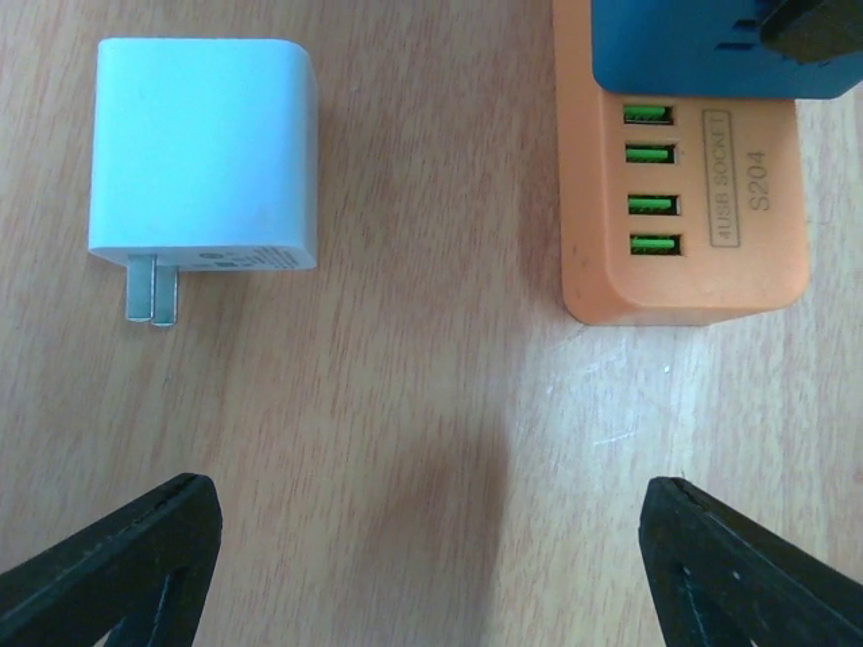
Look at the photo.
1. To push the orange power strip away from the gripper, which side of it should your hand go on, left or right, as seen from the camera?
left
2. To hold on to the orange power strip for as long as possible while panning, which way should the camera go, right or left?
right
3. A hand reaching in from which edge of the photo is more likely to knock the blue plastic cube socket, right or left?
right
